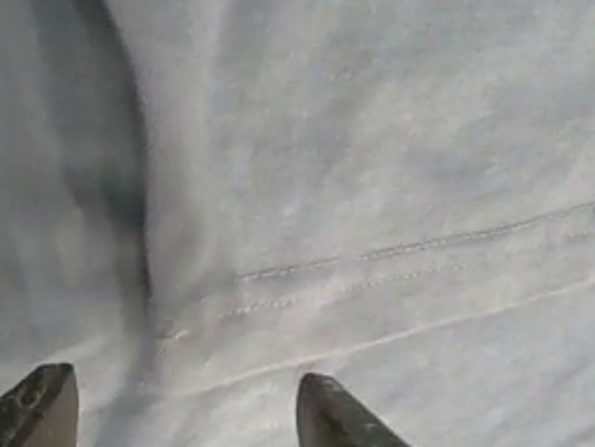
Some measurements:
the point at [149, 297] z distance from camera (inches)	6.5
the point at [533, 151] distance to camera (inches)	7.9
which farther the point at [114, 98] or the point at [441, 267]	point at [441, 267]
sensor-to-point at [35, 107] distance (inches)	5.4
